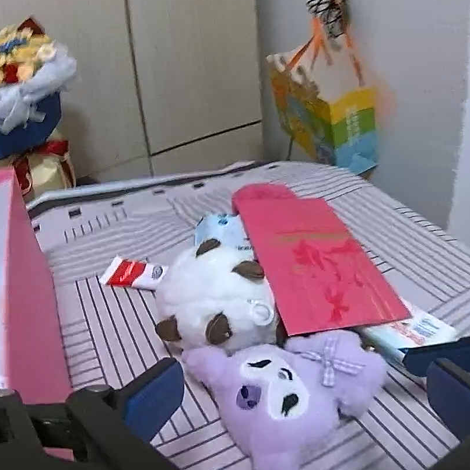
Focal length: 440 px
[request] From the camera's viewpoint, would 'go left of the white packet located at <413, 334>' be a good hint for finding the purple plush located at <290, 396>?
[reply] yes
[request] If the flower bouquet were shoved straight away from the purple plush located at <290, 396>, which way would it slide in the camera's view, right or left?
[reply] left
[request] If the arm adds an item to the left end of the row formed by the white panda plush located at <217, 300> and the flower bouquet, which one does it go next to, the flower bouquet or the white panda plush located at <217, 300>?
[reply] the flower bouquet
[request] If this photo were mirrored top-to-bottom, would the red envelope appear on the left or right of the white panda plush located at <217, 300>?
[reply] right
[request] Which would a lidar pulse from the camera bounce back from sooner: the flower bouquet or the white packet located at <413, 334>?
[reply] the white packet
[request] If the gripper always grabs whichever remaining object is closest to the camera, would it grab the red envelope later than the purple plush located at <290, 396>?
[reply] yes
